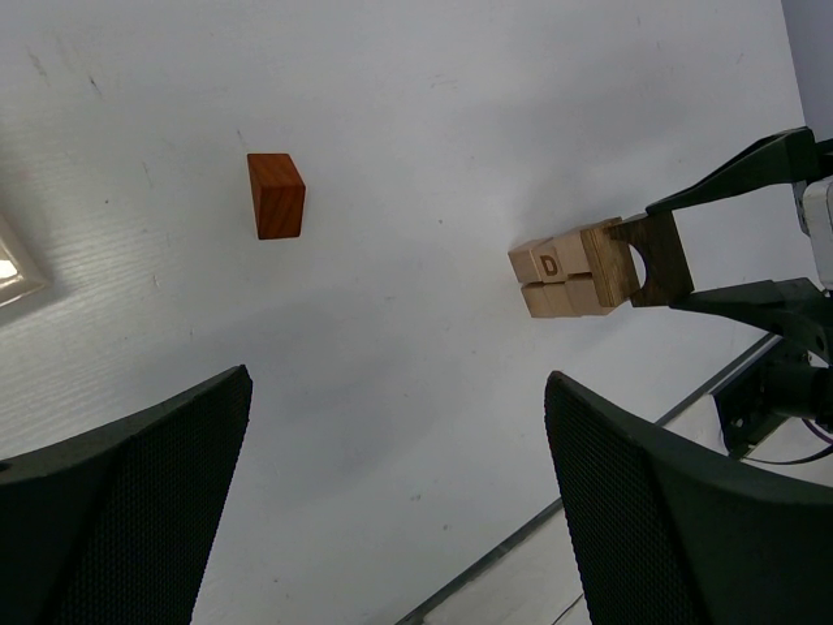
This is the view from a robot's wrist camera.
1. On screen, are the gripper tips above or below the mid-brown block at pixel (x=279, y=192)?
below
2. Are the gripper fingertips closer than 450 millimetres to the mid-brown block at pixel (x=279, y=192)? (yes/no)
yes
